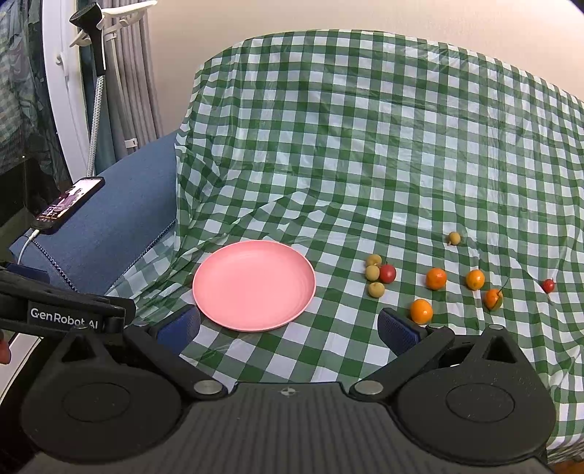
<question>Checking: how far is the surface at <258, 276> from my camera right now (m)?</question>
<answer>roughly 0.466 metres</answer>
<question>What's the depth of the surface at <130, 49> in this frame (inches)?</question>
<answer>roughly 27.9 inches</answer>
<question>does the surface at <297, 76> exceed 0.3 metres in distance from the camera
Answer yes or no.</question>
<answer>yes</answer>
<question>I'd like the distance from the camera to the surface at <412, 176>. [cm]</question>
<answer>roughly 60.3 centimetres</answer>
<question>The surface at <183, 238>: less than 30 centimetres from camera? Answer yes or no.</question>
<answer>no</answer>
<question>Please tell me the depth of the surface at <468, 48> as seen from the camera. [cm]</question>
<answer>roughly 50.7 centimetres</answer>
